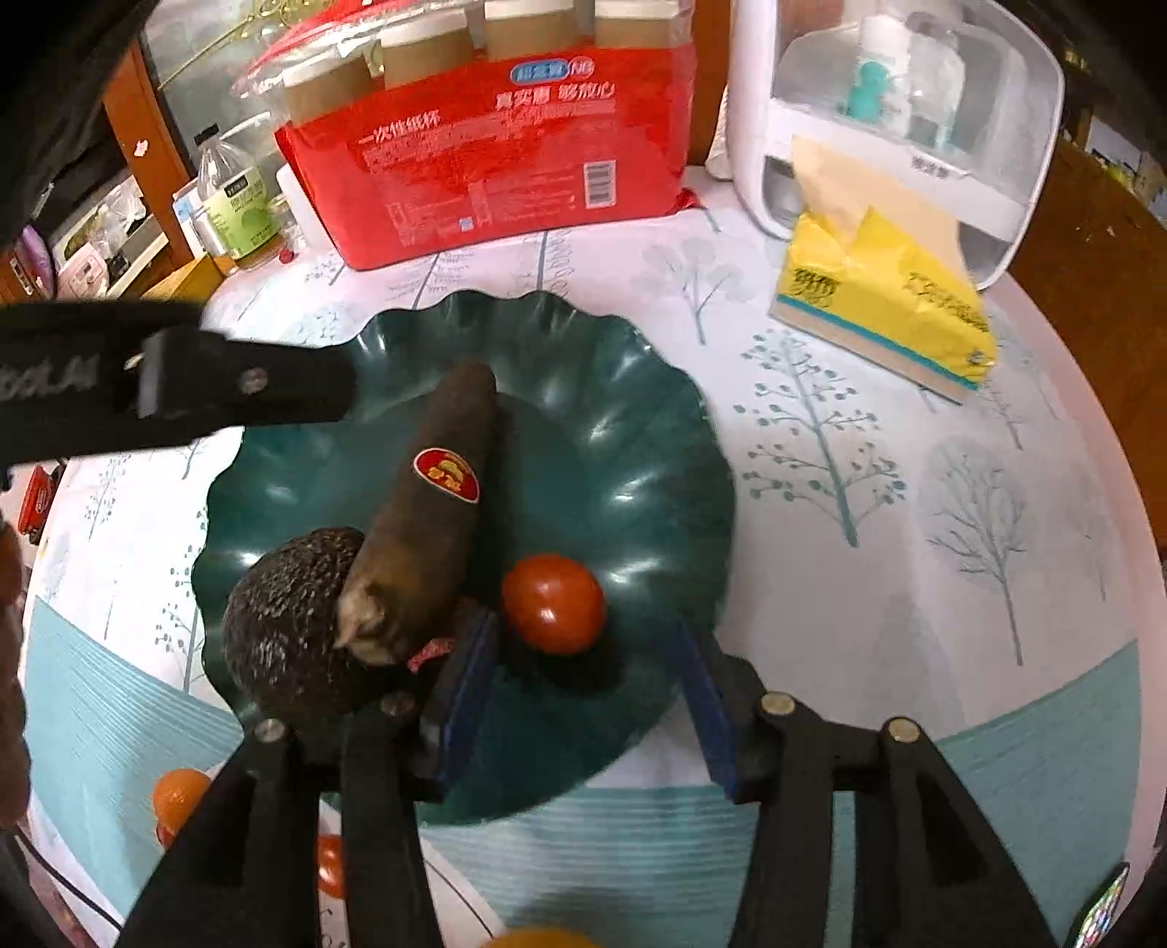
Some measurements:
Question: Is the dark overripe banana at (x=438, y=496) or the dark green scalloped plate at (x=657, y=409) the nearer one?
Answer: dark overripe banana

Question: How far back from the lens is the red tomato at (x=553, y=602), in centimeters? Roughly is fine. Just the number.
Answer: 13

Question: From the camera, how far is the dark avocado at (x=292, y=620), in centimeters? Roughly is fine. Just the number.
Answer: 11

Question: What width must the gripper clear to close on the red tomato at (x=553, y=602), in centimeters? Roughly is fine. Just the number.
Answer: 3

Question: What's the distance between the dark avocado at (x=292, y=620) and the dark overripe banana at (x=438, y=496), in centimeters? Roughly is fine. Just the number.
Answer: 6

